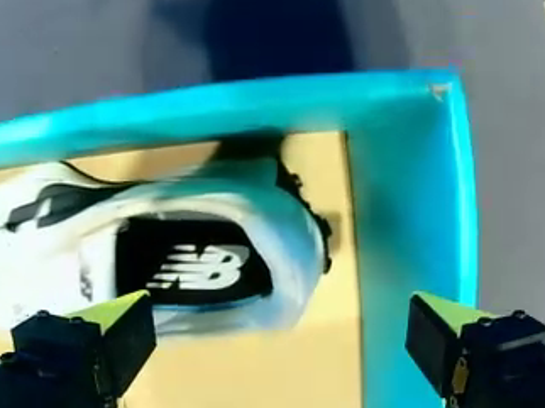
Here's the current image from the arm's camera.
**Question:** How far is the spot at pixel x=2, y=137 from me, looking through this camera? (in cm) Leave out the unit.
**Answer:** 10.0

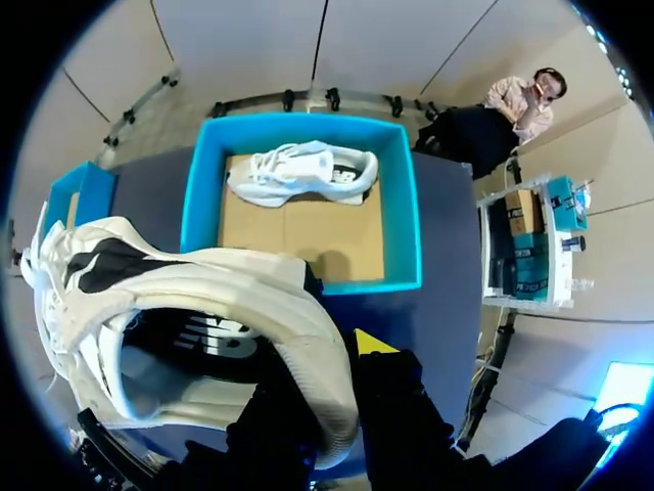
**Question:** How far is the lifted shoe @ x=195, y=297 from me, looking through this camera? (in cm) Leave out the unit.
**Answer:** 7.1

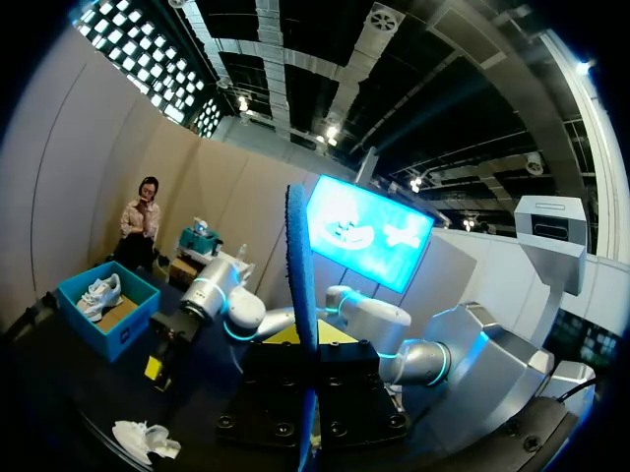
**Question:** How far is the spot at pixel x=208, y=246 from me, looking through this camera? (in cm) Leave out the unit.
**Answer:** 178.8

